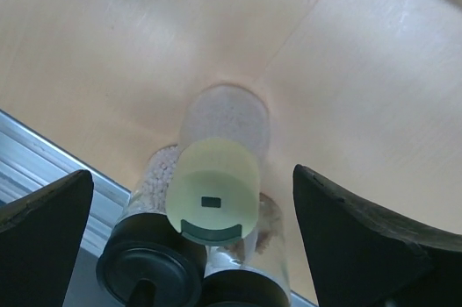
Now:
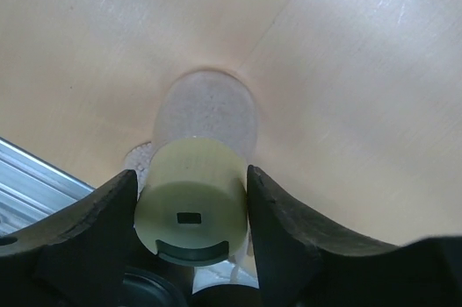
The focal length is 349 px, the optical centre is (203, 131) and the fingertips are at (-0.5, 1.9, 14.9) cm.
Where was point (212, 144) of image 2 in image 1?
[233, 144]
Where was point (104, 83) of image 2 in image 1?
[136, 93]
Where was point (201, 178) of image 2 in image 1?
[224, 169]
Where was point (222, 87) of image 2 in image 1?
[241, 99]
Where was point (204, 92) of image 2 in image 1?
[225, 103]
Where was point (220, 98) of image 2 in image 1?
[238, 109]
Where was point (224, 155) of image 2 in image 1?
[243, 154]
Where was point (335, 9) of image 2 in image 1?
[340, 32]
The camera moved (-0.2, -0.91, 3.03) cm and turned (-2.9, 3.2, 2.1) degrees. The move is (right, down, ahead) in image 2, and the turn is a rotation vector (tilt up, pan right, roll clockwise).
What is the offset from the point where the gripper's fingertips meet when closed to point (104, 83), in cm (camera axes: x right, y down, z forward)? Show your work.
Match in image 1: (136, 93)
Lens distortion: small
Without the rotation = (136, 93) rotated by (2.9, -3.2, -2.1) degrees = (113, 77)
Disparity in x = 113 - 104 = 9 px, too small to triangulate
Depth by eye: about 22.8 cm
Right of the camera = (x - centre x) * depth / focal length = (104 - 203) * 22.8 / 349 = -6.5 cm
Down from the camera = (y - centre y) * depth / focal length = (83 - 131) * 22.8 / 349 = -3.1 cm
Offset = (right, down, depth) - fingertips = (-6.5, -3.1, 22.8) - (-0.5, 1.9, 14.9) = (-6.0, -5.0, 7.9) cm
Between the fingers? no
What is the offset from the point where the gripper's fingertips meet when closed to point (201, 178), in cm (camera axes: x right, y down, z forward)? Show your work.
Match in image 1: (224, 169)
Lens distortion: small
Without the rotation = (224, 169) rotated by (2.9, -3.2, -2.1) degrees = (205, 151)
Disparity in y = 151 - 178 = -27 px
Pixels from centre = 151 - 131 = 20 px
Depth = (focal length * move down - pixels from centre * move ahead) / disparity = (349 * (-0.91) - 20 * 3.03) / (-27) = (-317.59 - 60.6) / (-27) = -378.19 / (-27) = 14.0 cm
Right of the camera = (x - centre x) * depth / focal length = (201 - 203) * 14.0 / 349 = -0.1 cm
Down from the camera = (y - centre y) * depth / focal length = (178 - 131) * 14.0 / 349 = 1.9 cm
Offset = (right, down, depth) - fingertips = (-0.1, 1.9, 14.0) - (-0.5, 1.9, 14.9) = (0.4, 0.0, -0.9) cm
Between the fingers? yes
